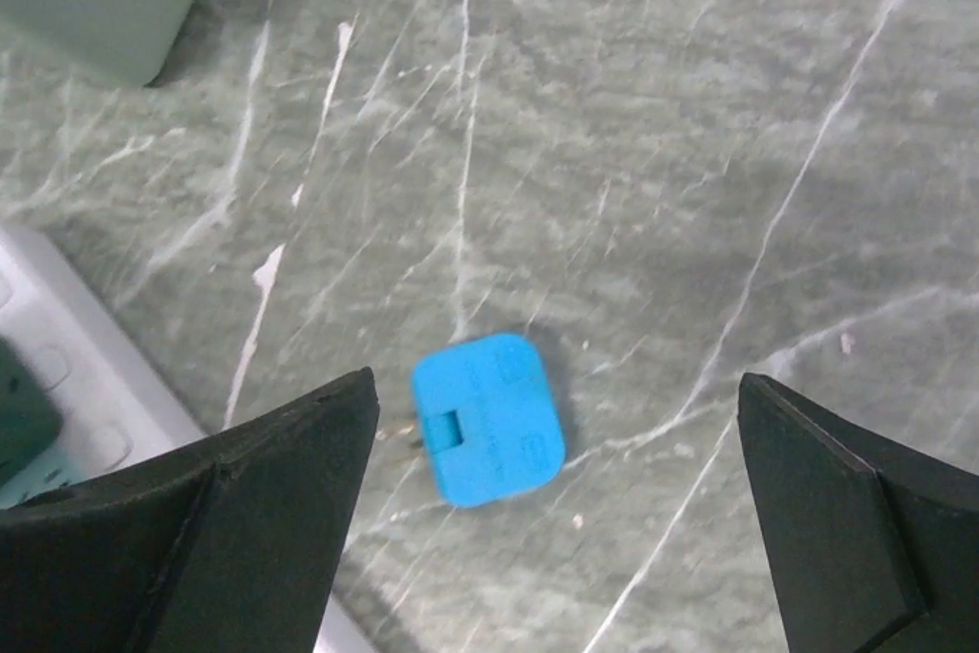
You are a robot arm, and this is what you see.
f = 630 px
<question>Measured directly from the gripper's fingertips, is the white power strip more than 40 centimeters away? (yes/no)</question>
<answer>no</answer>
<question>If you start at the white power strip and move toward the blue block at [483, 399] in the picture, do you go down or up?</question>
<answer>down</answer>
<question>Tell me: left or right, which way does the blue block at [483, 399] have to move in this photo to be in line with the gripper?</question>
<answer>right</answer>
